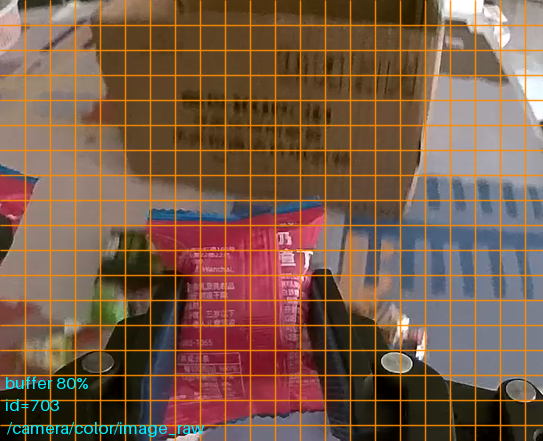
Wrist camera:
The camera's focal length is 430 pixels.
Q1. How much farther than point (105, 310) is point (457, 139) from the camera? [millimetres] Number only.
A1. 127

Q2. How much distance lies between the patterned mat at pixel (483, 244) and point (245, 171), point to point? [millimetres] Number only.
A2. 192

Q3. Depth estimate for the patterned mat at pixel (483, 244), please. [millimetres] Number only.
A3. 298

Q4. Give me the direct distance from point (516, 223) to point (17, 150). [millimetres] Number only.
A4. 492

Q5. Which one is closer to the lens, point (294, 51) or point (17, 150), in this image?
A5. point (294, 51)

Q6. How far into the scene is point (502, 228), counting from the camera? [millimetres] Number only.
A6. 306

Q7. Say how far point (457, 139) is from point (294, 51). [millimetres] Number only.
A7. 223

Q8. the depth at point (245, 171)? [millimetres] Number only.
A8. 324

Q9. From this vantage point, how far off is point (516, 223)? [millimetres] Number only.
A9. 307

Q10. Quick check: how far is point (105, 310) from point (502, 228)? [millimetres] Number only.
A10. 296

